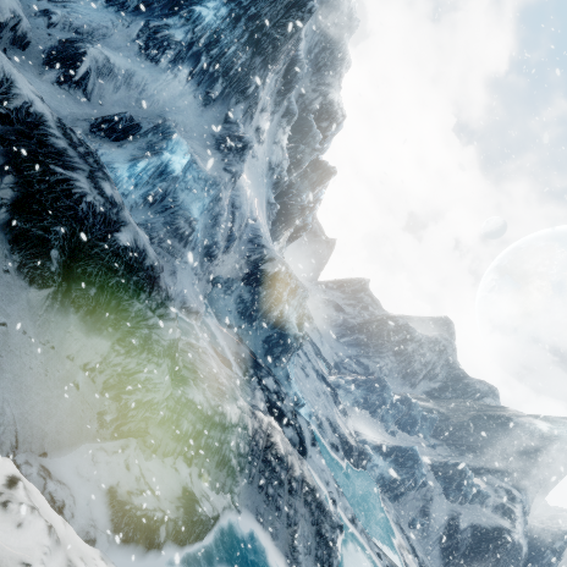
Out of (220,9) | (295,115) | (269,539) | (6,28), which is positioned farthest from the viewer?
(295,115)

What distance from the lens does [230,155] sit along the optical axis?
24417mm

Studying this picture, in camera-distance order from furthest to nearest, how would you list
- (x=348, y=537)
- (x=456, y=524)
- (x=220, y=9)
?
1. (x=456, y=524)
2. (x=220, y=9)
3. (x=348, y=537)

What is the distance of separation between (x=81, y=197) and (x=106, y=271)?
183cm

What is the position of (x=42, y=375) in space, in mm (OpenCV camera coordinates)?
(-4804, 1841, 7289)

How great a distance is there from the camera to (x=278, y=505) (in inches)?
542

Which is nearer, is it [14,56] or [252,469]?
[252,469]

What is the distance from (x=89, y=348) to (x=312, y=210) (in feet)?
134

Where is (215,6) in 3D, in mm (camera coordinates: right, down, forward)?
(-4077, -15906, 24347)

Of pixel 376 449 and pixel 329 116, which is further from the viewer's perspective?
pixel 376 449

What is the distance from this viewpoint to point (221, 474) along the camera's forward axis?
38.5 ft

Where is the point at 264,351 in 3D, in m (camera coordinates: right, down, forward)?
(-1.36, 4.69, 26.12)

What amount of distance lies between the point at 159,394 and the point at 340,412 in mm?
40056

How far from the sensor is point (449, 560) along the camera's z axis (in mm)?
43753

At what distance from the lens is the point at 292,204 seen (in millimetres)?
40849

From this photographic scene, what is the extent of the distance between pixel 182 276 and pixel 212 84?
44.7 ft

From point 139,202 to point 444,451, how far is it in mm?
62220

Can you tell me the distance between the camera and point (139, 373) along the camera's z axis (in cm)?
960

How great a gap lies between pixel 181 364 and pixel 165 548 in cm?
541

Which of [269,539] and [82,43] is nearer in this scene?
[269,539]

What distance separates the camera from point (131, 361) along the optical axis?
31.4 ft

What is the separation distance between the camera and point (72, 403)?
25.3 ft

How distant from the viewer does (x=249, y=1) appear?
83.8 ft
